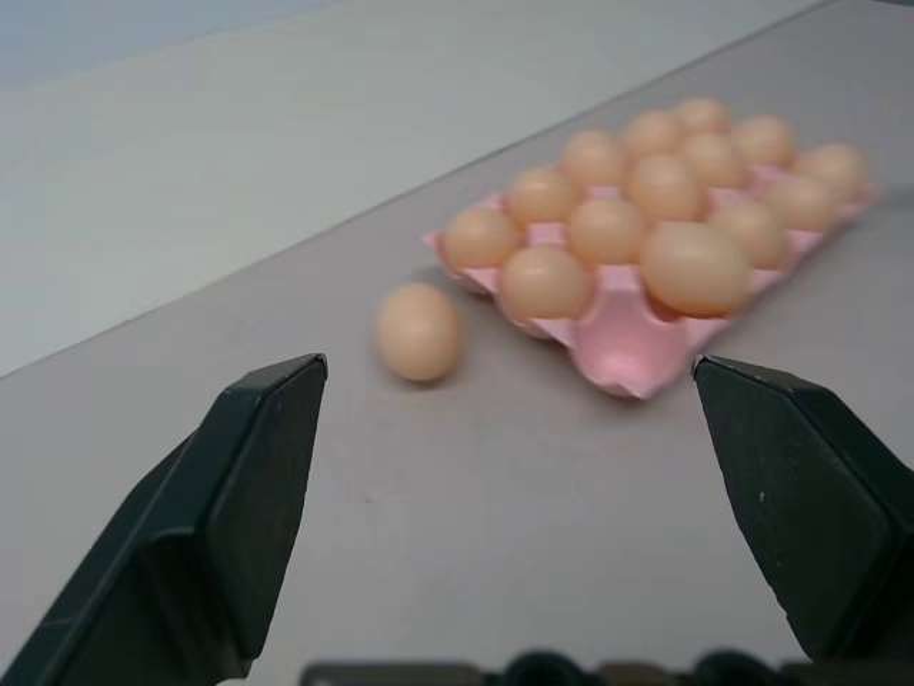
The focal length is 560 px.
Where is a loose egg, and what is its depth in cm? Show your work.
Location: (420, 332)
Edges: (419, 282), (419, 382)
Size in the image = 382 - 282 = 100 px
Actual size: about 4.5 cm
Depth = focal length * actual size / size in the image = 560 * 4.5 / 100 = 25.2 cm
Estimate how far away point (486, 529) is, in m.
0.20
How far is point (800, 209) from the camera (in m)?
0.27
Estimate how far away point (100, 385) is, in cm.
24.8
